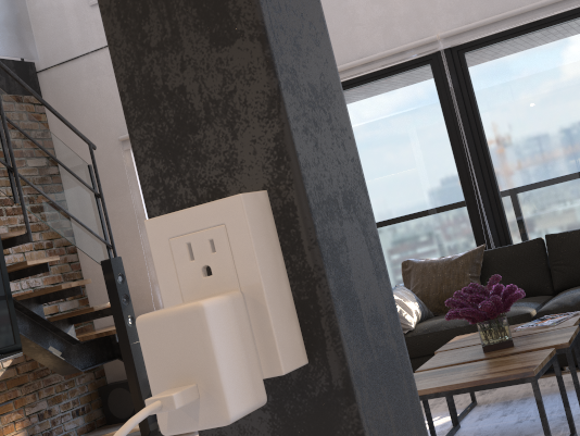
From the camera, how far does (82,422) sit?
24.3 feet

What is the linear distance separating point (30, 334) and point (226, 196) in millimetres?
6199

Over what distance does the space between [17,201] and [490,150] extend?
306 cm

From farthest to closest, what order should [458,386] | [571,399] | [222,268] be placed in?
[571,399]
[458,386]
[222,268]

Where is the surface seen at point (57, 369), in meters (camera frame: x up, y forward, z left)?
(-1.03, 6.69, 1.58)

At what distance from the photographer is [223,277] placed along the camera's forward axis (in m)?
0.50

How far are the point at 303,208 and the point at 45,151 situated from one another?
19.3ft

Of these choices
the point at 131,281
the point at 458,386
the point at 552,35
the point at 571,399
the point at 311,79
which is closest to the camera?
the point at 311,79

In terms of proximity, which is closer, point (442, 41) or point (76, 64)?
point (442, 41)

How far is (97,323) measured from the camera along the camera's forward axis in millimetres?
7787

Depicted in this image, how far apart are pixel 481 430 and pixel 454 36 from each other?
3057 millimetres

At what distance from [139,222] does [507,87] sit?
3.02 metres

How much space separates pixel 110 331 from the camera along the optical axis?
6.67m

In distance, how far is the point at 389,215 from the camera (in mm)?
6784

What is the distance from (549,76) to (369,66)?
4.03ft

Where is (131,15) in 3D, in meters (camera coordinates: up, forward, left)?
(0.12, 0.55, 0.09)

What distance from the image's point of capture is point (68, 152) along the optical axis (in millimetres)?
6421

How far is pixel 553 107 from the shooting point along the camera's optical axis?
6.25m

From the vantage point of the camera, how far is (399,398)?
1.87 ft

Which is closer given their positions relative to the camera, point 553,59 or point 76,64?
point 553,59

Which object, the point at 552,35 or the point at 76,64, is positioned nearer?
the point at 552,35

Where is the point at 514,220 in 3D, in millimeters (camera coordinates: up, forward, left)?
(-15, 6415, -1507)

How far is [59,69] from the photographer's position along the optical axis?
778cm
